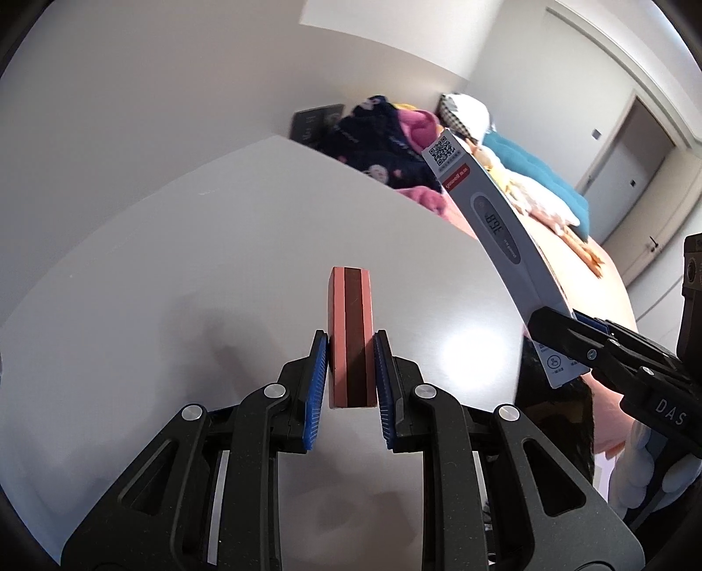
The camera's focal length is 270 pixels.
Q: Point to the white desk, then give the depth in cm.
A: (175, 286), 21 cm
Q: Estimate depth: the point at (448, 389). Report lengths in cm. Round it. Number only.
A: 22
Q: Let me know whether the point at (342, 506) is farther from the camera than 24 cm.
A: no
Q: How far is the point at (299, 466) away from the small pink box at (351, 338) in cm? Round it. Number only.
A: 12
